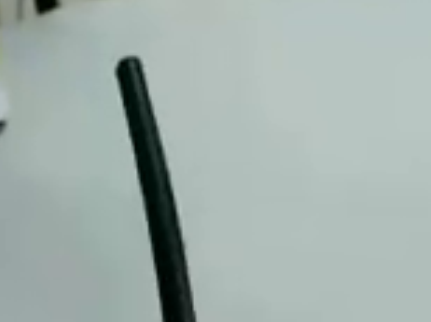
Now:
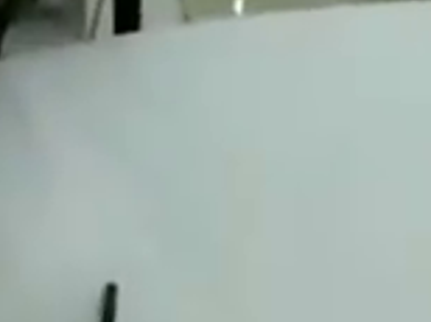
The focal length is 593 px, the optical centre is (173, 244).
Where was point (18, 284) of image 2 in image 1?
[10, 181]
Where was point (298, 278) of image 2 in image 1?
[216, 148]
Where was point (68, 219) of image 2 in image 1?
[38, 137]
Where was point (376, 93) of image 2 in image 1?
[261, 27]
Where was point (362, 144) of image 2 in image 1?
[253, 61]
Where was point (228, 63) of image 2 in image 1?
[139, 21]
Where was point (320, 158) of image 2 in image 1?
[221, 74]
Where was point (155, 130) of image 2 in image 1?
[91, 73]
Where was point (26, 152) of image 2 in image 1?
out of view
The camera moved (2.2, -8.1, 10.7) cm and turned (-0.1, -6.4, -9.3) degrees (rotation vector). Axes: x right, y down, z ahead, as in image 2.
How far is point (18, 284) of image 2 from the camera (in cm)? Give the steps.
Same point in image 1: (10, 181)
Lens distortion: too large to triangulate
Estimated depth ≈ 30.9 cm
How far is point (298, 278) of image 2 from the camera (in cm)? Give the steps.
Same point in image 1: (216, 148)
Lens distortion: small
Corrected for the turn = (216, 148) rotated by (0.1, 6.4, 9.3) degrees = (299, 159)
Shift in y = 159 − 278 = -119 px
Pixels from centre = 159 − 244 = -85 px
Depth = (focal length × move down − pixels from centre × move ahead) / shift = (593 × (-8.1) − (-85) × 10.7) / (-119) = (-4803.3 − (-909.5)) / (-119) = -3893.8 / (-119) = 32.7 cm
